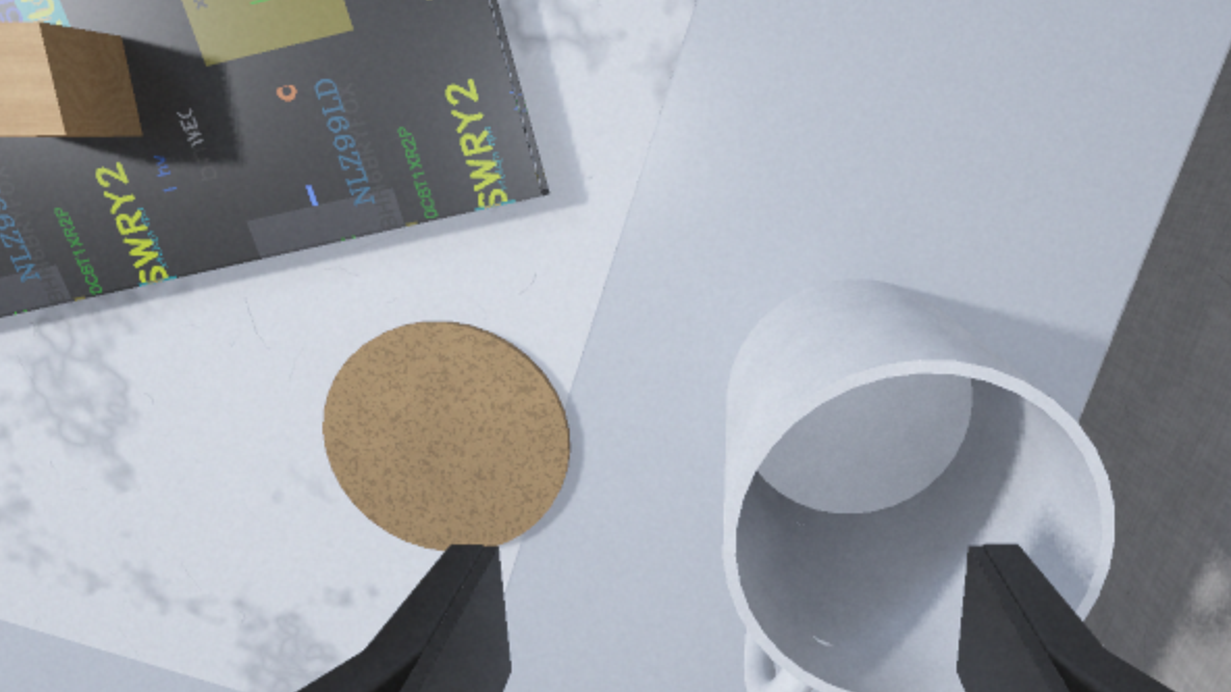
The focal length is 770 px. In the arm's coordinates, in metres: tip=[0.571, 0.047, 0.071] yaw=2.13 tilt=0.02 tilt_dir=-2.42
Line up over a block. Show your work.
Block: at (50, 82)
Where the gripper would land: (733, 353)
Error right in the image ≈ -0.189 m
Error up in the image ≈ 0.091 m
Image right, in the arm's axes = (cos(yaw), sin(yaw)) = (cos(2.13), sin(2.13)) = (-0.531, 0.848)
Image up, in the arm's axes = (-sin(yaw), cos(yaw)) = (-0.848, -0.531)
Move = error right * image right + error up * image up = -0.189 * (-0.531, 0.848) + 0.091 * (-0.848, -0.531) = (0.023, -0.209) m
Target = tip + move = (0.571, 0.047) + (0.023, -0.209) = (0.594, -0.162) m
Distance to move = sqrt(0.023^2 + (-0.209)^2) = 0.210 m
Lined up before the move (within 0.02 m)? 0.210 >= 0.02, so no
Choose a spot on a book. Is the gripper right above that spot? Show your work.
Book: at (240, 40)
Where the gripper would land: (733, 353)
Error right in the image ≈ -0.151 m
Error up in the image ≈ 0.105 m
Image right, in the arm's axes = (cos(yaw), sin(yaw)) = (cos(2.13), sin(2.13)) = (-0.531, 0.848)
Image up, in the arm's axes = (-sin(yaw), cos(yaw)) = (-0.848, -0.531)
Move = error right * image right + error up * image up = -0.151 * (-0.531, 0.848) + 0.105 * (-0.848, -0.531) = (-0.009, -0.184) m
Target = tip + move = (0.571, 0.047) + (-0.009, -0.184) = (0.562, -0.137) m
Distance to move = sqrt((-0.009)^2 + (-0.184)^2) = 0.184 m
Lined up (within 0.02 m)? 0.184 >= 0.02, so no
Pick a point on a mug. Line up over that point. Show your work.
Mug: at (888, 495)
Where the gripper would land: (733, 353)
Error right in the image ≈ 0.058 m
Error up in the image ≈ -0.054 m
Image right, in the arm's axes = (cos(yaw), sin(yaw)) = (cos(2.13), sin(2.13)) = (-0.531, 0.848)
Image up, in the arm's axes = (-sin(yaw), cos(yaw)) = (-0.848, -0.531)
Move = error right * image right + error up * image up = 0.058 * (-0.531, 0.848) + (-0.054) * (-0.848, -0.531) = (0.015, 0.078) m
Target = tip + move = (0.571, 0.047) + (0.015, 0.078) = (0.586, 0.125) m
Distance to move = sqrt(0.015^2 + 0.078^2) = 0.079 m
Lined up before the move (within 0.02 m)? 0.079 >= 0.02, so no
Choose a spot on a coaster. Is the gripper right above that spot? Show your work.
Coaster: at (446, 435)
Where the gripper would land: (733, 353)
Error right in the image ≈ -0.105 m
Error up in the image ≈ -0.029 m
Image right, in the arm's axes = (cos(yaw), sin(yaw)) = (cos(2.13), sin(2.13)) = (-0.531, 0.848)
Image up, in the arm's axes = (-sin(yaw), cos(yaw)) = (-0.848, -0.531)
Move = error right * image right + error up * image up = -0.105 * (-0.531, 0.848) + (-0.029) * (-0.848, -0.531) = (0.080, -0.074) m
Target = tip + move = (0.571, 0.047) + (0.080, -0.074) = (0.651, -0.027) m
Distance to move = sqrt(0.080^2 + (-0.074)^2) = 0.109 m
Lined up (within 0.02 m)? 0.109 >= 0.02, so no
